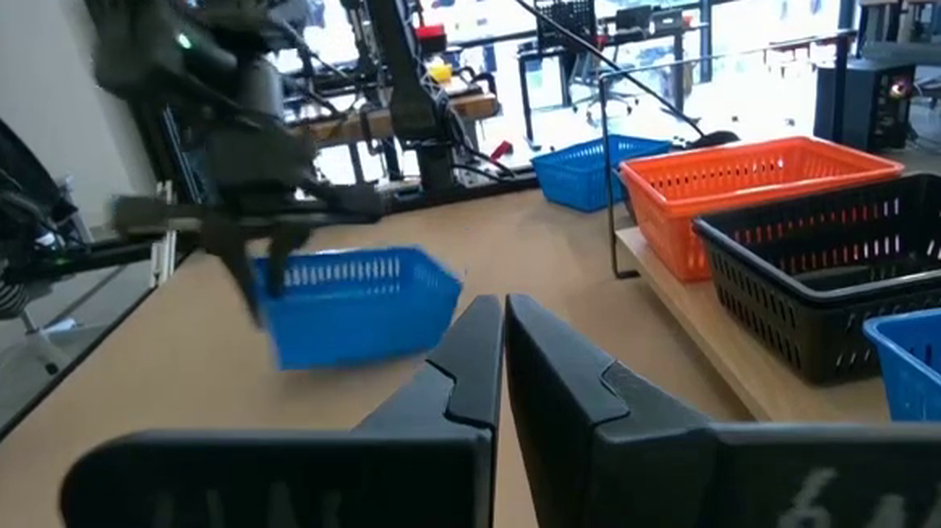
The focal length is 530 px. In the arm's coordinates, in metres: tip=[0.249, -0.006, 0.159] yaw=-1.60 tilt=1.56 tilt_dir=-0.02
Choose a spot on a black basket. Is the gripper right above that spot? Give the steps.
Black basket: at (830, 259)
Going straight down, the gripper lands: below the image
Error right in the image ≈ 0.225 m
Error up in the image ≈ 0.240 m
Image right, in the arm's axes = (cos(yaw), sin(yaw)) = (cos(-1.60), sin(-1.60)) = (-0.029, -1.000)
Image up, in the arm's axes = (-sin(yaw), cos(yaw)) = (1.000, -0.029)
Move = error right · image right + error up · image up = 0.225 · (-0.029, -1.000) + 0.240 · (1.000, -0.029) = (0.233, -0.232) m
Goal = tip + move = (0.249, -0.006) + (0.233, -0.232) = (0.482, -0.238) m
Length of the move = √(0.233² + (-0.232)²) = 0.329 m
Lined up (within 0.02 m)? 0.329 ≥ 0.02, so no
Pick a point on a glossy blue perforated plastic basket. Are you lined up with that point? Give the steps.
Glossy blue perforated plastic basket: at (927, 340)
Going straight down, the gripper lands: below the image
Error right in the image ≈ 0.177 m
Error up in the image ≈ 0.101 m
Image right, in the arm's axes = (cos(yaw), sin(yaw)) = (cos(-1.60), sin(-1.60)) = (-0.029, -1.000)
Image up, in the arm's axes = (-sin(yaw), cos(yaw)) = (1.000, -0.029)
Move = error right · image right + error up · image up = 0.177 · (-0.029, -1.000) + 0.101 · (1.000, -0.029) = (0.096, -0.180) m
Goal = tip + move = (0.249, -0.006) + (0.096, -0.180) = (0.345, -0.186) m
Length of the move = √(0.096² + (-0.180)²) = 0.204 m
Lined up (within 0.02 m)? 0.204 ≥ 0.02, so no
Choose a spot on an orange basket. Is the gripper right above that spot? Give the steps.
Orange basket: at (689, 185)
Going straight down, the gripper lands: below the image
Error right in the image ≈ 0.183 m
Error up in the image ≈ 0.382 m
Image right, in the arm's axes = (cos(yaw), sin(yaw)) = (cos(-1.60), sin(-1.60)) = (-0.029, -1.000)
Image up, in the arm's axes = (-sin(yaw), cos(yaw)) = (1.000, -0.029)
Move = error right · image right + error up · image up = 0.183 · (-0.029, -1.000) + 0.382 · (1.000, -0.029) = (0.377, -0.194) m
Goal = tip + move = (0.249, -0.006) + (0.377, -0.194) = (0.626, -0.200) m
Length of the move = √(0.377² + (-0.194)²) = 0.424 m
Lined up (within 0.02 m)? 0.424 ≥ 0.02, so no
